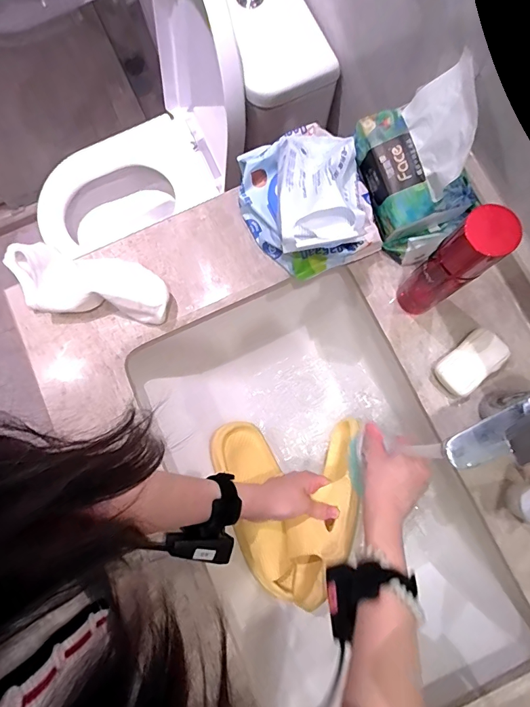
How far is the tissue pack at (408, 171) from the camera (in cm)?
43.7
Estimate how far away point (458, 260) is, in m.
0.367
